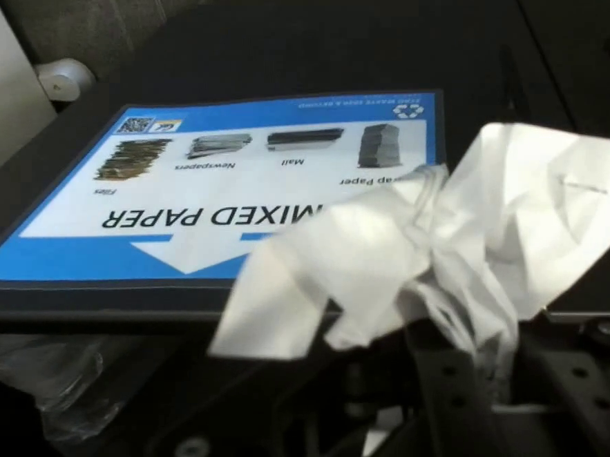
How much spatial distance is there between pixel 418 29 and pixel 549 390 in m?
0.496

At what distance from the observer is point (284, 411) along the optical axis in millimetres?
99

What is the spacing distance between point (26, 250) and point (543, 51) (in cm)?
43.7

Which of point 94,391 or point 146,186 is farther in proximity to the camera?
point 94,391

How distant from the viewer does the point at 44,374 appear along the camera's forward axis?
0.395 meters

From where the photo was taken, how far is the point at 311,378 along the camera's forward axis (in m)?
0.106

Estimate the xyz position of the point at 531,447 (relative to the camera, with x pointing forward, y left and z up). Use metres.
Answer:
(0.084, -0.039, -0.038)

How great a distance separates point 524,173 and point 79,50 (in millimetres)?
965

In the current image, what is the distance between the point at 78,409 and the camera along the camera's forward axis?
1.413ft

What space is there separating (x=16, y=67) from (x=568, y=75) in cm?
90.3

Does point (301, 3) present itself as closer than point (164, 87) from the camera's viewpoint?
No

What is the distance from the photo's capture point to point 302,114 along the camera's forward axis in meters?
0.418

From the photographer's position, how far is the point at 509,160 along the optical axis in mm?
127

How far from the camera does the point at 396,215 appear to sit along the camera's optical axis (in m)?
0.127

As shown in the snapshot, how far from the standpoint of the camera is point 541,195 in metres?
0.126

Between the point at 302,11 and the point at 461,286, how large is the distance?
0.595 m

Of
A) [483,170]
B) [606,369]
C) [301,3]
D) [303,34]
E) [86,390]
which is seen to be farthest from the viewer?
[301,3]

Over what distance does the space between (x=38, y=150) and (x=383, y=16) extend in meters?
0.383

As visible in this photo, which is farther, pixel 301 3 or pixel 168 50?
pixel 301 3

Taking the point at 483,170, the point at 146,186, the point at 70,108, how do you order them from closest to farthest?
the point at 483,170
the point at 146,186
the point at 70,108

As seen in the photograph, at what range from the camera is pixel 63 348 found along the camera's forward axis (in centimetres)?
39.6

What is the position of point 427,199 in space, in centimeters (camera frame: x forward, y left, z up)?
(13.0, -3.2, 0.8)

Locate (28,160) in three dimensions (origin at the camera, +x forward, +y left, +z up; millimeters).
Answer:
(437, 223, 56)
